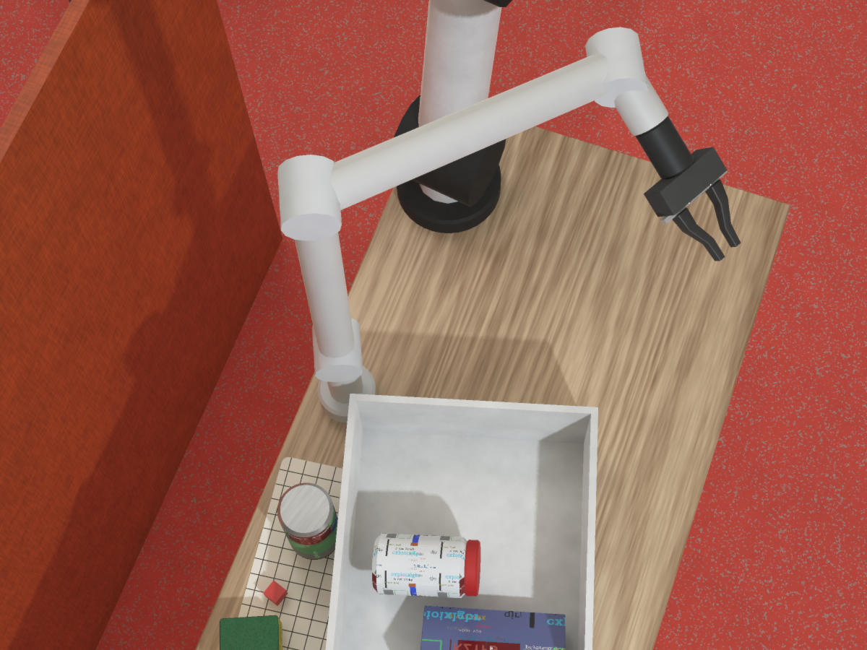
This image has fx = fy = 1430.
Check whether the spot at pixel [711, 196] lies at a greater depth than the spot at pixel [360, 504]. Return a boolean.

False

Check whether the spot at pixel [779, 583] lies at a greater depth than the jar at pixel [426, 565]. Return a boolean.

True

Tell me how far into the scene the block at pixel [275, 593] sits, measured from the camera.

Its depth is about 174 cm.

From where this photo was taken, how far away is the spot at pixel [102, 35]?

172 cm from the camera.

camera to the can at pixel [308, 520] distance pls

167 cm, roughly.

I need the actual distance from the can at pixel [308, 520] to the jar at pixel [426, 565], not the on-screen one.

It comes to 15 cm.

Estimate how far from the lens the spot at pixel [347, 498] is.

Somewhere near 168 cm.

